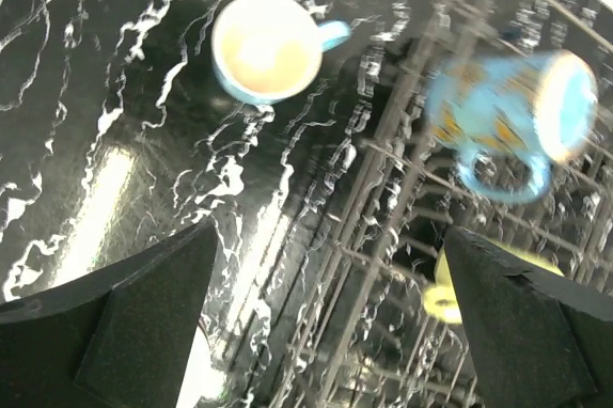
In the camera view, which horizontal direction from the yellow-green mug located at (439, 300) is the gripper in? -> Left
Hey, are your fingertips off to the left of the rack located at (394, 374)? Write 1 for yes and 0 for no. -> 1
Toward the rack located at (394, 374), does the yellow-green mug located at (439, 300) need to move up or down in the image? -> Down
